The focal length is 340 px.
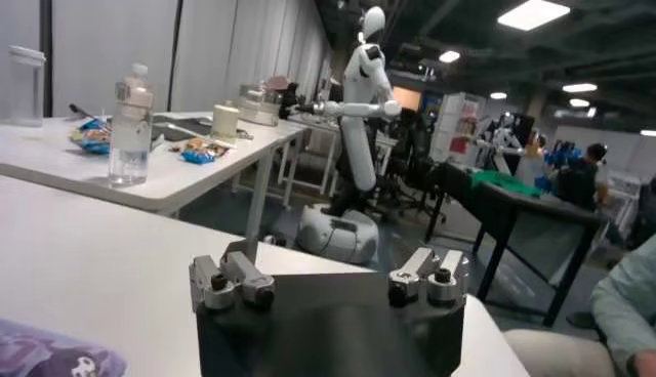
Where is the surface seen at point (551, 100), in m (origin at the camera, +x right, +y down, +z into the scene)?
(4.202, -1.742, 6.424)

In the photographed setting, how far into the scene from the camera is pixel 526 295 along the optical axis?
2.505 metres

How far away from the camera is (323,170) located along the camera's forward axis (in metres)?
4.466

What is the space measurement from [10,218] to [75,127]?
0.672 metres

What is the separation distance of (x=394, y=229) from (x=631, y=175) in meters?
5.329

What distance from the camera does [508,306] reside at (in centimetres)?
221.6

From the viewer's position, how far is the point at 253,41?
14.230 feet

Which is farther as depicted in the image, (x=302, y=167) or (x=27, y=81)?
(x=302, y=167)

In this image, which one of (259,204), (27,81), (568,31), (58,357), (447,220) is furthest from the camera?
(568,31)

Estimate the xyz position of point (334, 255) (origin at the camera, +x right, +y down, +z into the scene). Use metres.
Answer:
(0.019, 0.407, 2.186)

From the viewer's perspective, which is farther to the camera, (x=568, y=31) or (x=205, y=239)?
(x=568, y=31)

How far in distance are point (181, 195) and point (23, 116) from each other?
1.807ft

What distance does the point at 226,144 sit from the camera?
122.7 cm

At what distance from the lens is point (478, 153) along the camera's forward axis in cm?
531.9

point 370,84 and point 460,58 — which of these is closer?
point 370,84

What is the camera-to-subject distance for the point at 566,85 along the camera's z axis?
6.329 meters

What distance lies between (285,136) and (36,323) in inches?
65.31

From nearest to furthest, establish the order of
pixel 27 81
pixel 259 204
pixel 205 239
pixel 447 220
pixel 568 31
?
pixel 205 239 → pixel 27 81 → pixel 259 204 → pixel 447 220 → pixel 568 31

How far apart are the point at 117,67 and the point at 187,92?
920 millimetres

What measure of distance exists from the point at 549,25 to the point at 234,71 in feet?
15.869

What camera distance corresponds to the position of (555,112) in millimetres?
6437

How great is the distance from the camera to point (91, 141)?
2.737 ft

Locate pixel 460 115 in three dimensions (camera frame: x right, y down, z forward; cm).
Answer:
(175.4, -104.6, 460.2)
